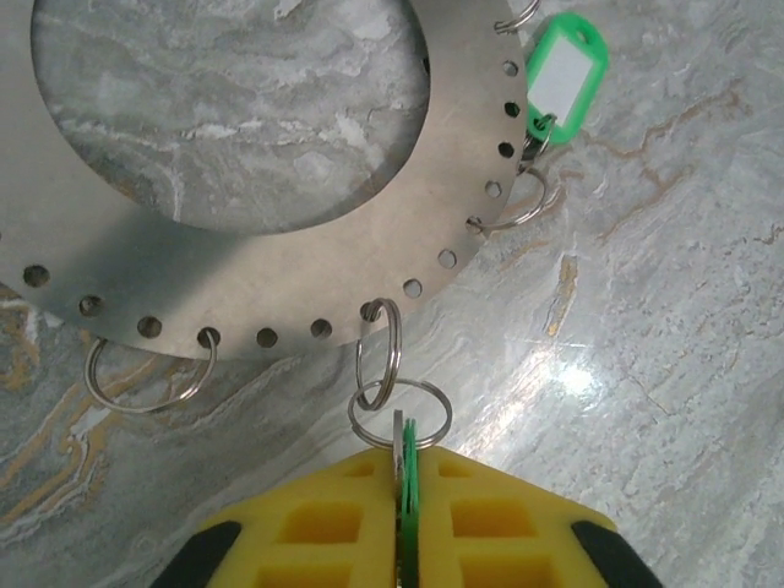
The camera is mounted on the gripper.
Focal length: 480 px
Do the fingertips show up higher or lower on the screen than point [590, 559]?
In the 2D image, the fingertips appear higher than point [590, 559].
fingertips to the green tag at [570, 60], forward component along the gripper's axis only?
Something like 3.5 inches.
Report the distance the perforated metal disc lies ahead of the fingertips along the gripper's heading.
About 0.9 inches.
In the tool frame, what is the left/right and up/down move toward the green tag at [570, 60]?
Just 1.9 inches right and 2.9 inches up.
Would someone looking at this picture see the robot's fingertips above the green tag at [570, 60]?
No.
